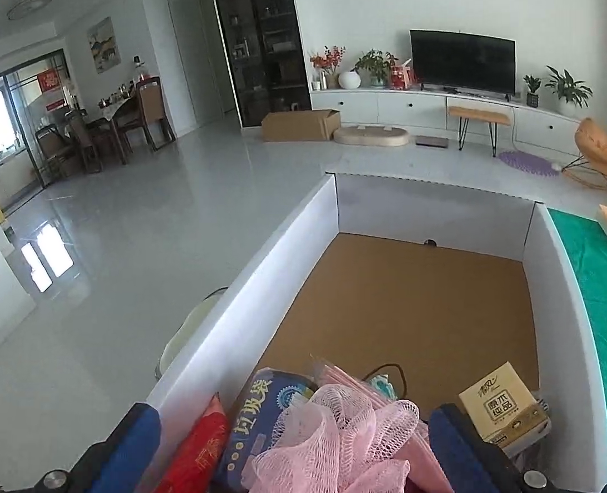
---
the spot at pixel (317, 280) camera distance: 0.43 m
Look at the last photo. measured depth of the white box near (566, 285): 0.24 m
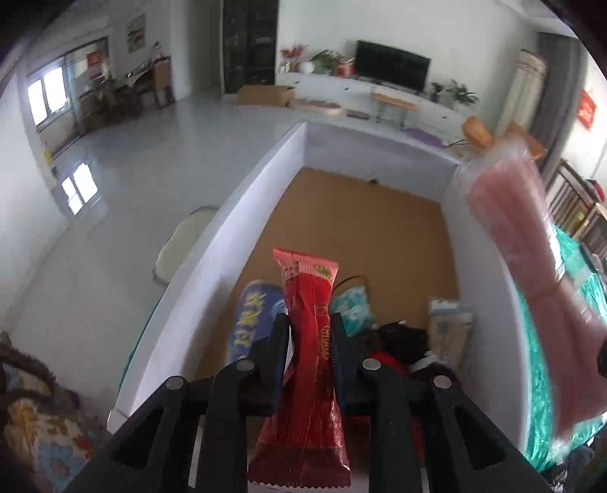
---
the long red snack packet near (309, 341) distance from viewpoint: 0.10 m
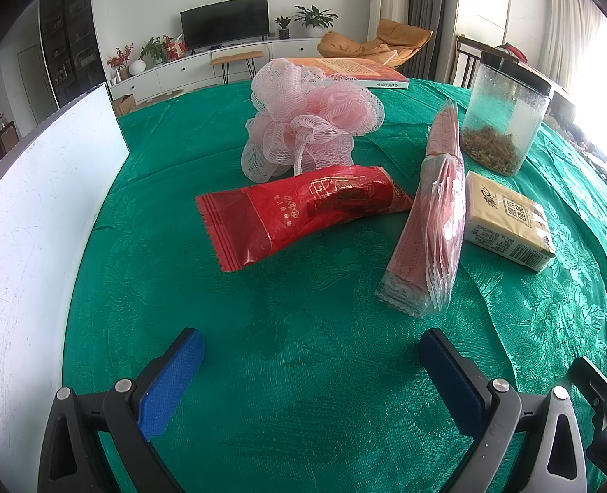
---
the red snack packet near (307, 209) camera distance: 0.11 m
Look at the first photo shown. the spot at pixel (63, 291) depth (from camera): 1.58 m
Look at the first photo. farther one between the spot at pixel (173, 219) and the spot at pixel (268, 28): The spot at pixel (268, 28)
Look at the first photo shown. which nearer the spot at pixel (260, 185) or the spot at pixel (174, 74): The spot at pixel (260, 185)
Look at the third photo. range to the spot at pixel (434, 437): 0.08 m
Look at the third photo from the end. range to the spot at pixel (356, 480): 0.13 m
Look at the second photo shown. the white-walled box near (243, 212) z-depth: 0.22 m
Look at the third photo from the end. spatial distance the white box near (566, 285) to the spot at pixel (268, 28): 3.37 m
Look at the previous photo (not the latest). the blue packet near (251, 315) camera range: 0.19 m
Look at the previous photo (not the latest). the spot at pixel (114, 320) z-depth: 0.79 m
